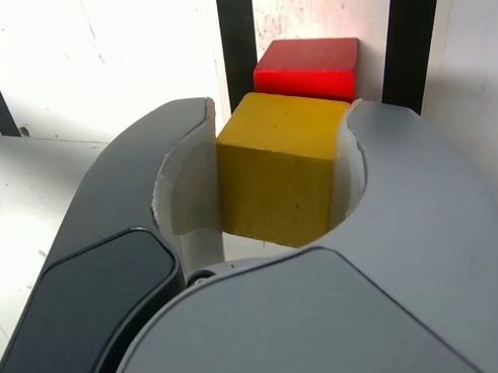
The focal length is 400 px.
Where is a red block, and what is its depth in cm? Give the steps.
Pixel: (312, 68)
Opposite edges: (257, 64), (354, 70)
Apparent size = sqrt((354 - 257)^2 + (70 - 64)^2) = 97 px
True size: about 4.0 cm
Distance from the camera = focal length * true size / apparent size = 400 * 4.0 / 97 = 16.5 cm
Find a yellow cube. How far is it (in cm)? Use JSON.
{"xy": [274, 174], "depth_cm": 12.3}
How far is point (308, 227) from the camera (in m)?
0.125
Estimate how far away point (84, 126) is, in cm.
27.0
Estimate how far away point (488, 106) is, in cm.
18.1
